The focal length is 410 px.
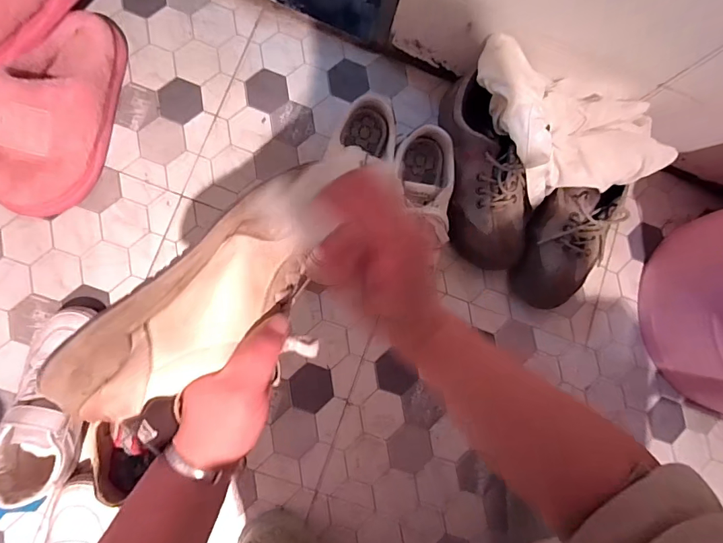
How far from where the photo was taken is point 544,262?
0.533m

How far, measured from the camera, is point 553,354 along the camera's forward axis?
1.930 ft

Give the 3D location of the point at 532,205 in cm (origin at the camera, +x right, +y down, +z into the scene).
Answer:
(23.1, -8.9, 55.4)

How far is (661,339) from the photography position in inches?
22.49

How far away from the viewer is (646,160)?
19.39 inches

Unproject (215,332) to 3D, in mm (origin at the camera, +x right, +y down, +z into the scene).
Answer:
(-84, 35, 236)

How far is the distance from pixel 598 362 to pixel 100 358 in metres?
0.618

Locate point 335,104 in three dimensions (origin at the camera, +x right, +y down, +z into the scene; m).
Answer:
(-0.037, -0.237, 0.581)

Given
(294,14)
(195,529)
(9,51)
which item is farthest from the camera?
(294,14)

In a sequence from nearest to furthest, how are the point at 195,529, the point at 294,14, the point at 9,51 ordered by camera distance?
the point at 195,529, the point at 9,51, the point at 294,14

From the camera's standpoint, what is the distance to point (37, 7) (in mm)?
474

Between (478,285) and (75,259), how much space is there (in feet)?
1.757

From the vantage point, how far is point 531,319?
1.936 ft

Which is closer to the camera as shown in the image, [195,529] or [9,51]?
[195,529]

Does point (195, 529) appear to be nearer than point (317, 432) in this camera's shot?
Yes

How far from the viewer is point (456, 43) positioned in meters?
0.533

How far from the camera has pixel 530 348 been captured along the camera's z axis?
0.588 meters

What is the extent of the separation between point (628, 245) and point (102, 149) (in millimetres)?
749

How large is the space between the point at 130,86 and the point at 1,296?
1.023ft

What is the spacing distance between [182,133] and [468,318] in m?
0.468

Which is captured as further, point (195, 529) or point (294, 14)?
point (294, 14)

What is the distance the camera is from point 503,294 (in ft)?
1.911

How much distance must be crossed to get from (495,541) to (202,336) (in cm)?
52.0
